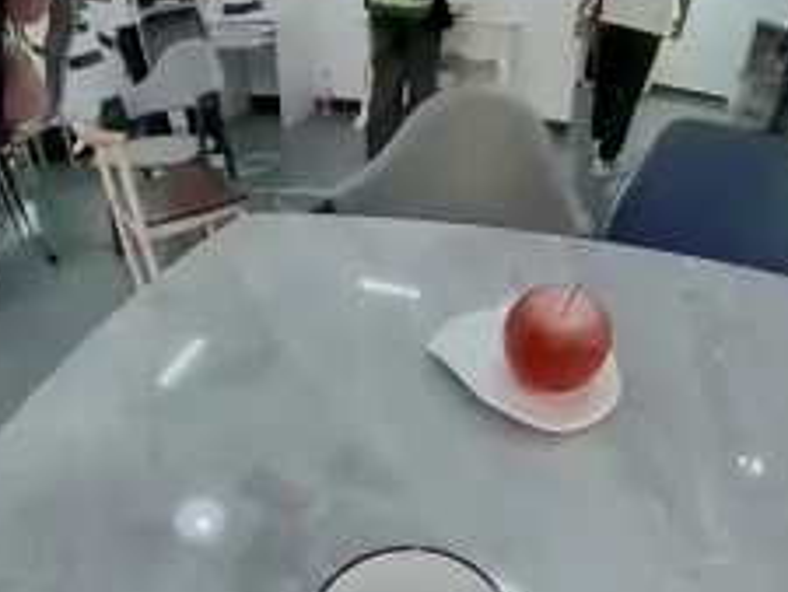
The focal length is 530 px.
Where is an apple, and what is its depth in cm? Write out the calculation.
Location: (558, 327)
Edges: (558, 288), (558, 394)
Span in pixels = 394 − 288 = 106 px
Real span ≈ 7.6 cm
Depth = focal length × real span ÷ span in pixels = 530 × 7.6 ÷ 106 = 38.0 cm
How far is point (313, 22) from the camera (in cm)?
334.1
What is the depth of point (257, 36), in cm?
287.9
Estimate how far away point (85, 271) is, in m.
2.12
